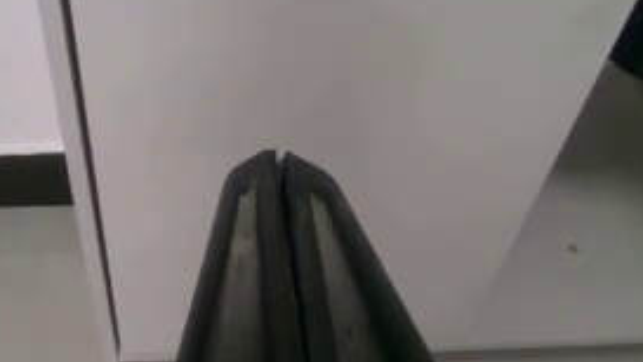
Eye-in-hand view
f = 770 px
Along the viewing direction, how far away is the point at x=443, y=76?
A. 48.7 inches B. 12.6 inches C. 24.8 inches D. 6.4 inches
-> B
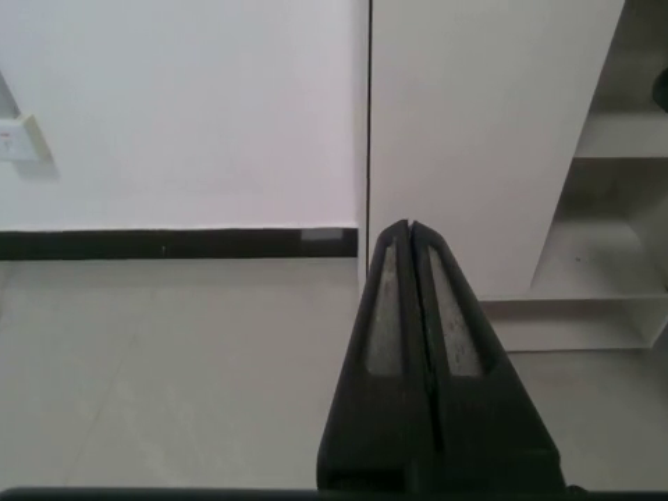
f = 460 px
Along the viewing direction, how far away is the cabinet at x=486, y=139?
A. 17.8 inches B. 9.0 inches
-> A
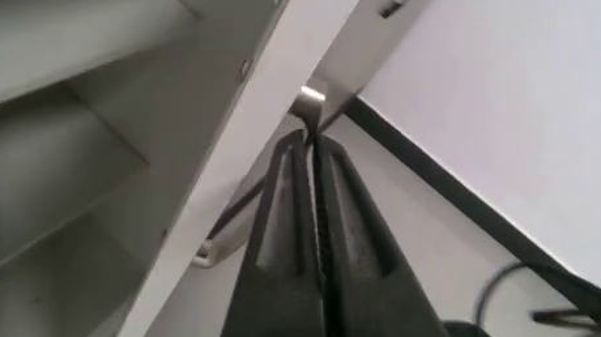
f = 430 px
Along the viewing direction, how far away is the point at x=239, y=9?
A. 14.9 inches B. 8.3 inches
-> A
